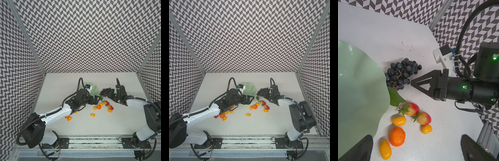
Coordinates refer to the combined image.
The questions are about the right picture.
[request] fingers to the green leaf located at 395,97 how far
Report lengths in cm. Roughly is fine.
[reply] approx. 17 cm
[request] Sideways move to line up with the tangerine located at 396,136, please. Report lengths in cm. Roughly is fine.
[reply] left: 3 cm
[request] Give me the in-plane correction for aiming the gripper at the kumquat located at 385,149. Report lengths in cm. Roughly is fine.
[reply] left: 6 cm and down: 12 cm
